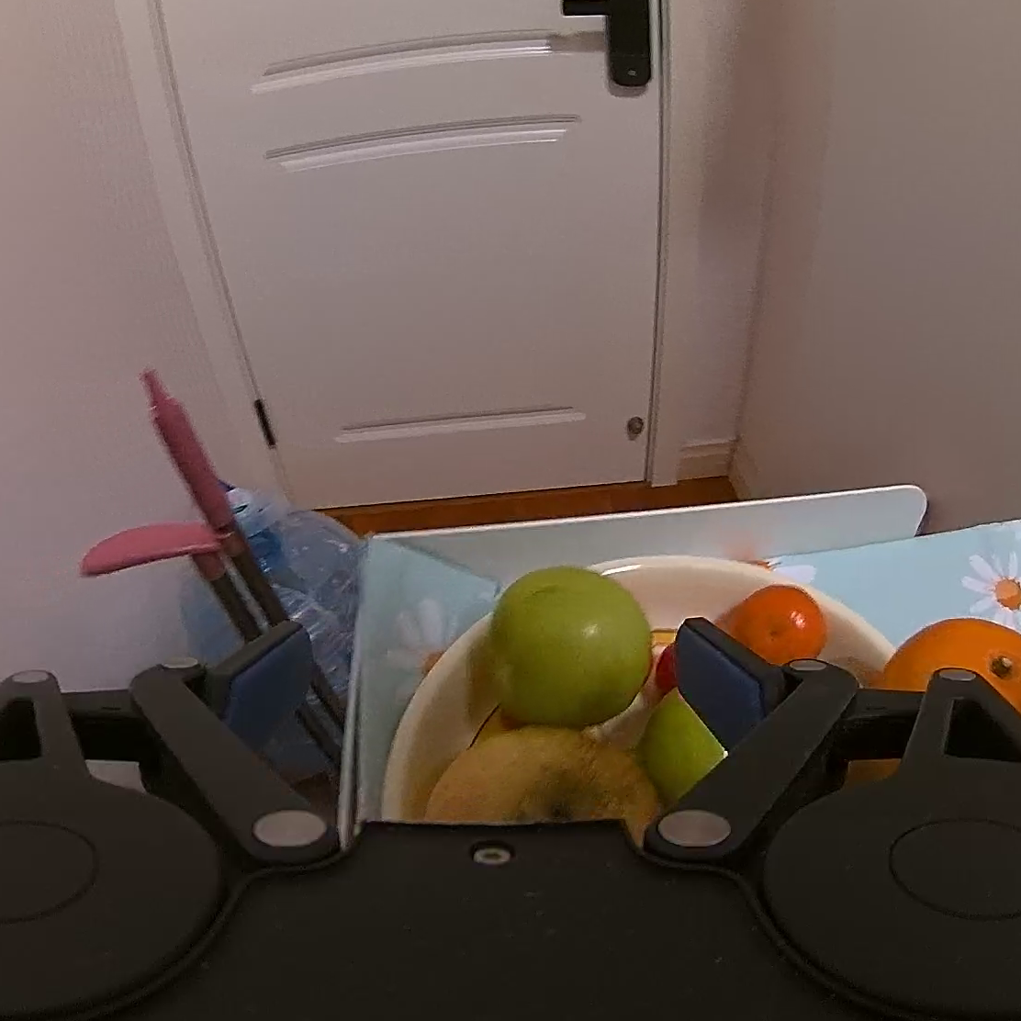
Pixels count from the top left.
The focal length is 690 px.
Which sits closer to the camera, the white bowl at column 453, row 700 or the green apple at column 570, row 658, in this frame? Tell me briefly. The green apple.
What width must the gripper clear to close on the green apple at column 570, row 658? Tell me briefly. Just about 5.1 cm.
